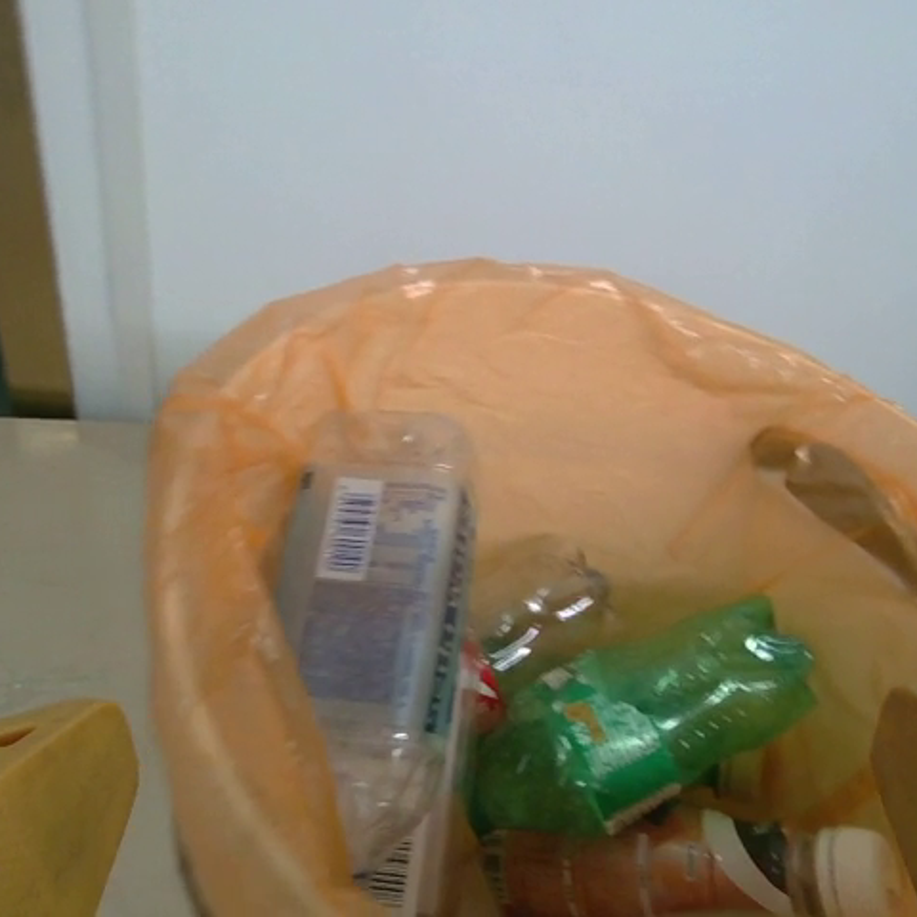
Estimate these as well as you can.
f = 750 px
(1) If the photo were rotated 90 degrees clockwise, which would be further right: the brownish bottle at <623, 875> or the green bottle at <652, 711>? Format: JSON
Solution: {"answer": "the green bottle"}
(2) Plotting raw top-origin pixel (x, y) centers on a standard y-up chart, which point sits nearer the chart's bottom, the brownish bottle at <623, 875> or the green bottle at <652, 711>? Format: JSON
Solution: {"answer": "the green bottle"}
(3) To push the green bottle at <652, 711> out of the shot without it ever being centred, should the camera turn left or right? Format: JSON
Solution: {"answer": "left"}
